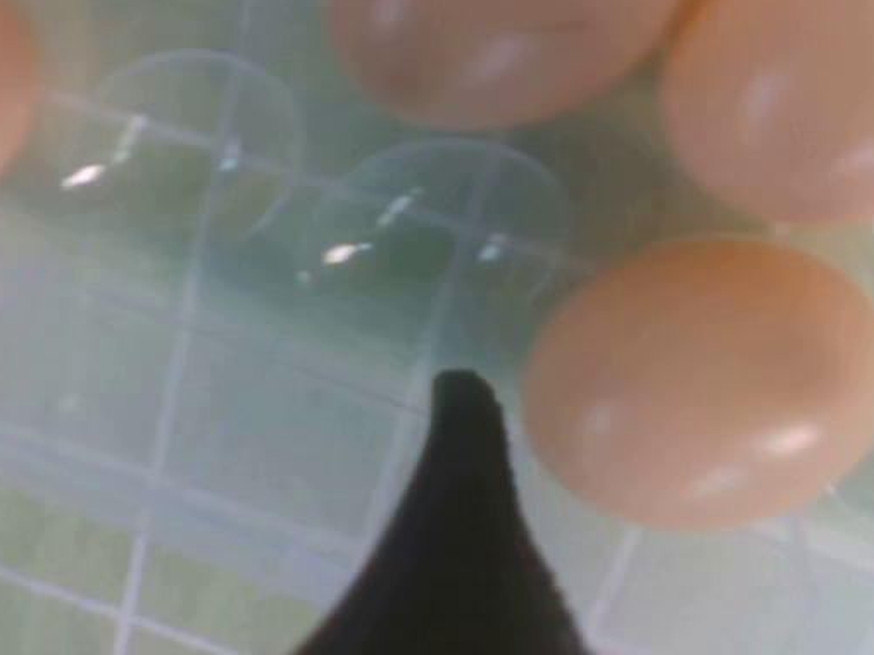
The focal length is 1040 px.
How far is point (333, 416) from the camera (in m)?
0.212
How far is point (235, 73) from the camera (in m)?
0.189
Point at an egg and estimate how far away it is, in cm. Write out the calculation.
Position in the image: (711, 383)
Endpoints: (708, 240), (708, 528)
Size in pixels = 528 - 240 = 288 px
Real size ≈ 4.2 cm
Depth = focal length · real size / size in pixels = 1040 · 4.2 / 288 = 15.2 cm
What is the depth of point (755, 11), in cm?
12.8
